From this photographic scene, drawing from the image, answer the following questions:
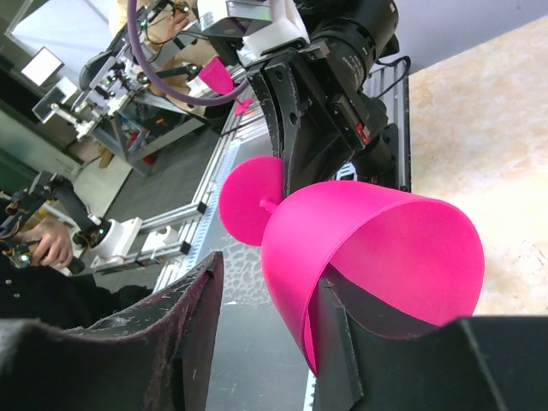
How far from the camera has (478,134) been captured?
0.499m

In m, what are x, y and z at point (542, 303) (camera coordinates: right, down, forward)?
(0.271, 0.096, 0.335)

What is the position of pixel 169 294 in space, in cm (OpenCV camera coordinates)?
(-2.8, 2.4, 9.2)

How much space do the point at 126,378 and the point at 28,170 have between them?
559.4 centimetres

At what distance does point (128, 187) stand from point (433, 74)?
3962 millimetres

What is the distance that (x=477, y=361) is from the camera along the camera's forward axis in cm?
3.5

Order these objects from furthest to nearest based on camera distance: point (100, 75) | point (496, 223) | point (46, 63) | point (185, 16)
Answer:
point (46, 63) → point (185, 16) → point (100, 75) → point (496, 223)

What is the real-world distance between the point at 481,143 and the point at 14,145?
5.517 m

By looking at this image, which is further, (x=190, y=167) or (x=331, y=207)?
(x=190, y=167)

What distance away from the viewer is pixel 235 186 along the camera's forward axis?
0.829 feet

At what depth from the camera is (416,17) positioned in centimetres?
65.4

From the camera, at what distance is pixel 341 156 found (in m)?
0.284

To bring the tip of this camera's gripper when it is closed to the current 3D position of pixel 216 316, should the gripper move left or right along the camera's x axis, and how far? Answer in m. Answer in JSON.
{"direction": "left", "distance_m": 0.018}

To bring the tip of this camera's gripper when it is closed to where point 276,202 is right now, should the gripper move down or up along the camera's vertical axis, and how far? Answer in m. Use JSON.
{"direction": "up", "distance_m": 0.025}

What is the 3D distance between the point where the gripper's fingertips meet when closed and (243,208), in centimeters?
11.2

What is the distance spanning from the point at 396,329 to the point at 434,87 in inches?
26.07

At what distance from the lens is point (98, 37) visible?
134.63 inches

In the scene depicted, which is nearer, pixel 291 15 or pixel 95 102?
pixel 291 15

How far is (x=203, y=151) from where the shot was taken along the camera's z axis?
10.228 ft

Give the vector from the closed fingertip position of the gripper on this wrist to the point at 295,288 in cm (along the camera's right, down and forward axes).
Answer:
(1.2, 1.0, -2.4)

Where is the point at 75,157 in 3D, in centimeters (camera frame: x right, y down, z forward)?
(-296.2, -75.2, 497.0)

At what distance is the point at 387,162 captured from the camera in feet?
1.796

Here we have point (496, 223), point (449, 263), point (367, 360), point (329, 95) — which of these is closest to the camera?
point (367, 360)

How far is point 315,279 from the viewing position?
11.6 cm

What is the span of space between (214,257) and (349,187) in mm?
70

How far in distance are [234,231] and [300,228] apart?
127 millimetres

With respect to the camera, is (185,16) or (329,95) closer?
(329,95)
